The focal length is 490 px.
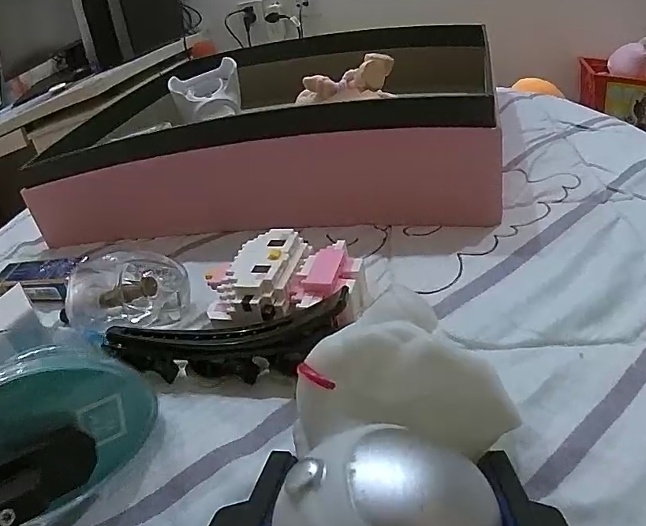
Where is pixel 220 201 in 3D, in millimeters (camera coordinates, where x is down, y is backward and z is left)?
(-30, -233, 50)

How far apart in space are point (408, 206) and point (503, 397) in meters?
0.126

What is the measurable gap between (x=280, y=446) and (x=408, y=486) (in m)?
0.065

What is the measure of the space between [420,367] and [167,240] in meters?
0.191

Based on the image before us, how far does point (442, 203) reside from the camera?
0.202 metres

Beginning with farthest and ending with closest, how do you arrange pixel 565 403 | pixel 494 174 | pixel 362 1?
pixel 362 1 → pixel 494 174 → pixel 565 403

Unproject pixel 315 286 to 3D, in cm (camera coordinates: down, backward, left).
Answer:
(0.7, -15.8, 0.3)

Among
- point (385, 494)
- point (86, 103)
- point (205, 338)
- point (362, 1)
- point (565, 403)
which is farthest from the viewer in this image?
point (362, 1)

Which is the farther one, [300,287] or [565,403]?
[300,287]

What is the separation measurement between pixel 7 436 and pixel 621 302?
0.193 m

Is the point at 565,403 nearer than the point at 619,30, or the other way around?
the point at 565,403

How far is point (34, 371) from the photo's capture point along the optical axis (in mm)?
112

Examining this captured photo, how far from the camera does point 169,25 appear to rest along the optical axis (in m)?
1.267

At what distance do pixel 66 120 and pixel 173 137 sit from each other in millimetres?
1057

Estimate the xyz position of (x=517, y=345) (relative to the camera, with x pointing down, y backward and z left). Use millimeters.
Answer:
(24, -138, -59)

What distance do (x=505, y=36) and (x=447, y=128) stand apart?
1.213 metres

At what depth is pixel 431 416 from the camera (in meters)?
0.089

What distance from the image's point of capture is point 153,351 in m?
0.157

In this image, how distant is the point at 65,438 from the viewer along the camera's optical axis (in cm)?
11.1

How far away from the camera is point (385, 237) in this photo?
0.206 m

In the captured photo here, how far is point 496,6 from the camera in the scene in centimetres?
112.2

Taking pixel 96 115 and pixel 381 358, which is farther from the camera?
pixel 96 115

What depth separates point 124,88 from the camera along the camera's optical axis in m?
1.087
